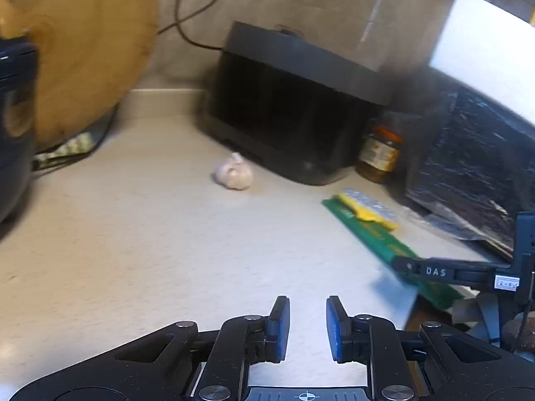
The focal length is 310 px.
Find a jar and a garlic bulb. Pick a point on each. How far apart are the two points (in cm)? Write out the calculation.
Jar: pixel (381, 152), depth ~ 63.0 cm
Garlic bulb: pixel (234, 173), depth ~ 40.6 cm
Offset in the image plane ~ 26.9 cm
Depth offset = 63.0 - 40.6 = 22.4 cm
Straight-line distance = sqrt(offset in the image plane**2 + depth offset**2) = sqrt(26.9**2 + 22.4**2) = 35.0 cm
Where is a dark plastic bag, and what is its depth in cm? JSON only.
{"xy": [504, 171], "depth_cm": 46.5}
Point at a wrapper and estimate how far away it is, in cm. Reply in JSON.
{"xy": [384, 241], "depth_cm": 40.7}
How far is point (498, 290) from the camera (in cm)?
23.1
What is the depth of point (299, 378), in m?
0.213
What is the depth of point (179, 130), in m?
0.540
